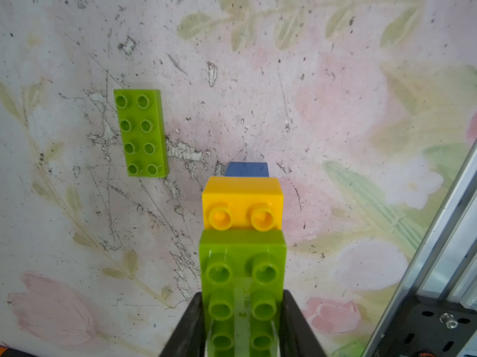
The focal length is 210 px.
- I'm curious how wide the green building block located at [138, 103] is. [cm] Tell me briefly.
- 3.3 centimeters
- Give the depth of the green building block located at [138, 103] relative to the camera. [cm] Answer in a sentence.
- Its depth is about 15.4 centimeters.
